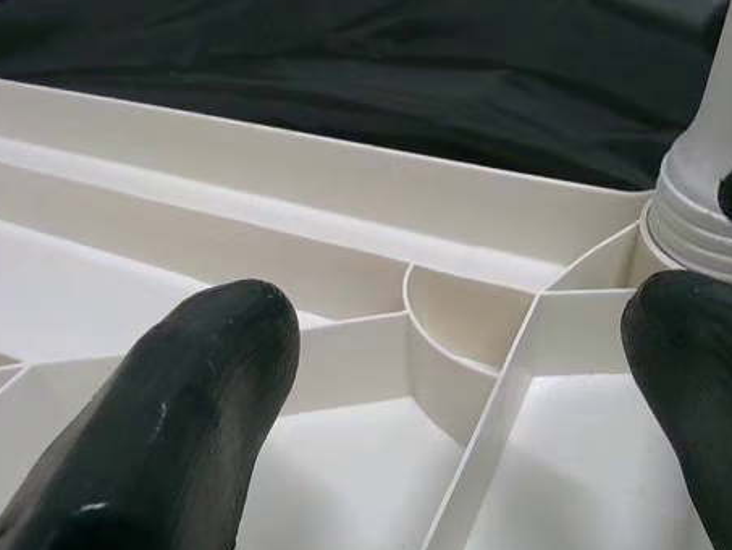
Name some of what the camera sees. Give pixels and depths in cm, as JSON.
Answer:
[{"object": "ribbed underside", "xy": [419, 368], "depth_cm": 16.9}]

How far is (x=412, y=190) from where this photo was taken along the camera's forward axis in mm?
216

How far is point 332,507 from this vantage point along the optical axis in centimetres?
15.2

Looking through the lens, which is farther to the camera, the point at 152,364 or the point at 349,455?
the point at 349,455

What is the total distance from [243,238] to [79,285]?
0.193 feet

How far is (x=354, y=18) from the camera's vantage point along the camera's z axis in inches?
15.85

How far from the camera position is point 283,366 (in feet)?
0.322

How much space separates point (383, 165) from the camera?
0.218 meters

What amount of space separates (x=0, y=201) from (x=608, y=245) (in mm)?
229

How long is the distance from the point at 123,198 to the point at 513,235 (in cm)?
13.5

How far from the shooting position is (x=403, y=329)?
170mm

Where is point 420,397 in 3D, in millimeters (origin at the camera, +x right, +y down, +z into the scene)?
(15, 32, 171)

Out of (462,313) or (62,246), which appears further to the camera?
(62,246)

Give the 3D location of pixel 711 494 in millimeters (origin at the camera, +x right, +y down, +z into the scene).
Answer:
(41, 26, 74)

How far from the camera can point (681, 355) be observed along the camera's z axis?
0.081 metres

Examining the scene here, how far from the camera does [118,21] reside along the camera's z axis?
42.9 centimetres

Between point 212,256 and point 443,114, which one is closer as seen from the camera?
point 212,256

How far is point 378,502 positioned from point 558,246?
0.096 metres
